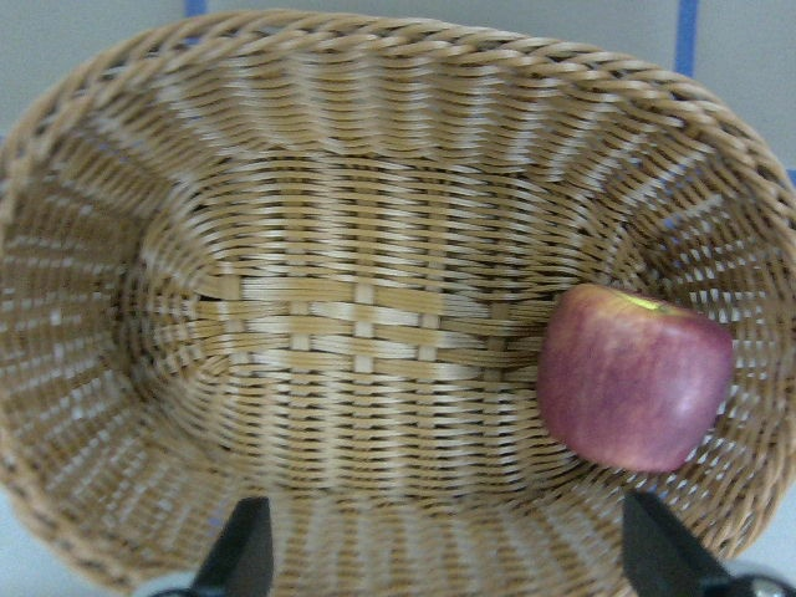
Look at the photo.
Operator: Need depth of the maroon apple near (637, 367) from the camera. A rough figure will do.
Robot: 0.22 metres
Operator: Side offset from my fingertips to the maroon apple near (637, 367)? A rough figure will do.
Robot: 0.08 metres right
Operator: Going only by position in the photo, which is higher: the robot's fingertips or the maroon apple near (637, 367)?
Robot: the maroon apple near (637, 367)
